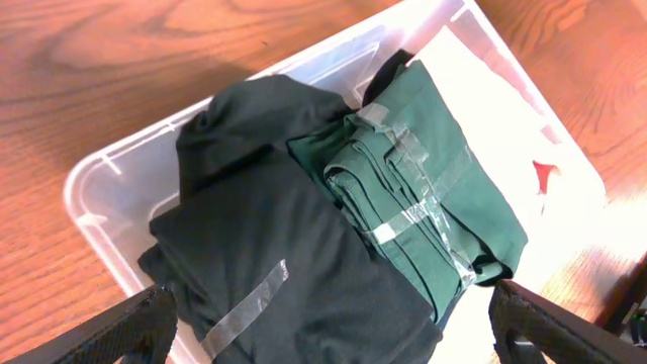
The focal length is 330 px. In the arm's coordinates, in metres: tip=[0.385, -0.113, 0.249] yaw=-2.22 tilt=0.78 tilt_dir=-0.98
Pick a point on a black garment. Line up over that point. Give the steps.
Black garment: at (273, 233)
Where the gripper would land: (264, 285)
Offset right in the image ≈ 0.004 m
Offset up in the image ≈ 0.032 m
Image right, in the arm's axes = (cos(yaw), sin(yaw)) = (cos(-2.22), sin(-2.22)) = (-0.605, -0.797)
Image up, in the arm's axes = (-sin(yaw), cos(yaw)) = (0.797, -0.605)
Move = offset right × image right + offset up × image up = 0.004 × (-0.605, -0.797) + 0.032 × (0.797, -0.605) = (0.023, -0.023) m
New position = tip + move = (0.385, -0.113) + (0.023, -0.023) = (0.408, -0.136) m
Length of the move = √(0.023² + (-0.023)²) = 0.033 m
Lined up to begin with (within 0.02 m)? 0.033 ≥ 0.02, so no
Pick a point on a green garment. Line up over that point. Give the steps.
Green garment: at (425, 192)
Where the gripper would land: (264, 285)
Offset right in the image ≈ 0.109 m
Offset up in the image ≈ 0.064 m
Image right, in the arm's axes = (cos(yaw), sin(yaw)) = (cos(-2.22), sin(-2.22)) = (-0.605, -0.797)
Image up, in the arm's axes = (-sin(yaw), cos(yaw)) = (0.797, -0.605)
Move = offset right × image right + offset up × image up = 0.109 × (-0.605, -0.797) + 0.064 × (0.797, -0.605) = (-0.015, -0.126) m
New position = tip + move = (0.385, -0.113) + (-0.015, -0.126) = (0.370, -0.239) m
Length of the move = √((-0.015)² + (-0.126)²) = 0.127 m
Lined up to begin with (within 0.02 m)? 0.127 ≥ 0.02, so no
